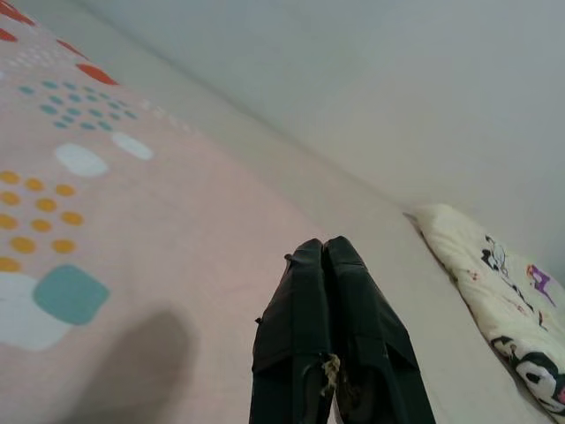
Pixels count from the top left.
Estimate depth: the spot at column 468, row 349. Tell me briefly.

The depth of the spot at column 468, row 349 is 0.620 meters.

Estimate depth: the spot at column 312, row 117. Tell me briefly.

The depth of the spot at column 312, row 117 is 0.839 meters.

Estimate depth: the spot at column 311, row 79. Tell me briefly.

The depth of the spot at column 311, row 79 is 0.800 meters.

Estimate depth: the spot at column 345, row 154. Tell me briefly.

The depth of the spot at column 345, row 154 is 0.892 meters.

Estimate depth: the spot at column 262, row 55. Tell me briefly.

The depth of the spot at column 262, row 55 is 0.782 meters.

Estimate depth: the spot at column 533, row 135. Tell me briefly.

The depth of the spot at column 533, row 135 is 0.889 meters.

